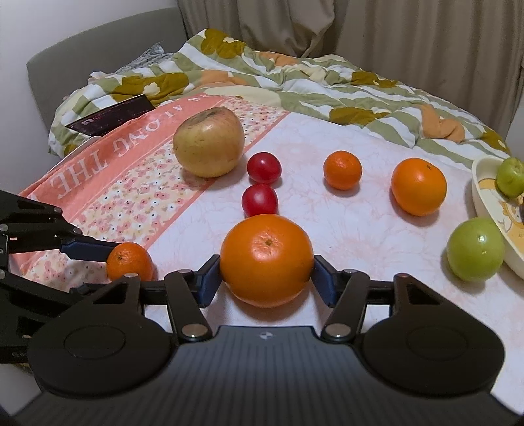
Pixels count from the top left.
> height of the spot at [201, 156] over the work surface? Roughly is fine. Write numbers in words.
Four centimetres.
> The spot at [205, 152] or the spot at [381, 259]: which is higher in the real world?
The spot at [205, 152].
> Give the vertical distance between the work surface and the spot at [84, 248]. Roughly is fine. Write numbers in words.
Four centimetres.
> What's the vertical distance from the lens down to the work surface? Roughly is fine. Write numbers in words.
Sixteen centimetres.
